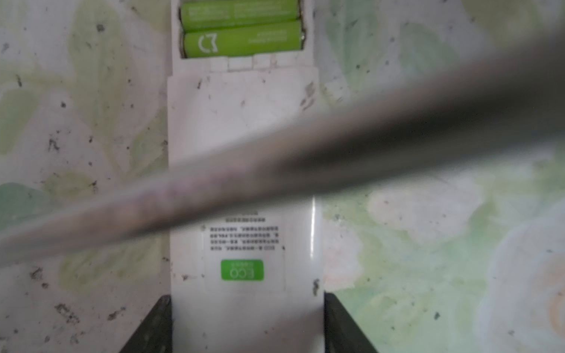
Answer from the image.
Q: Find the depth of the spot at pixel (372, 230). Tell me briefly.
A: 11.2 cm.
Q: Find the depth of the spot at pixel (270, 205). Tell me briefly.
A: 8.8 cm.
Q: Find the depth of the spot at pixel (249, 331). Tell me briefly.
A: 8.7 cm.
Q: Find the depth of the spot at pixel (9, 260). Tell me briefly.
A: 9.9 cm.
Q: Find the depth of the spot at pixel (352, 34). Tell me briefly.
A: 10.6 cm.
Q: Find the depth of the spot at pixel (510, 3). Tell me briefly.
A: 11.1 cm.
